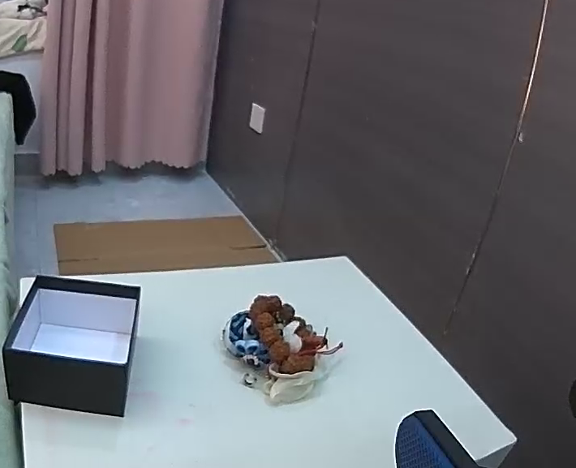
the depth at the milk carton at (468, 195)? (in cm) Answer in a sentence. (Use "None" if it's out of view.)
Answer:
None
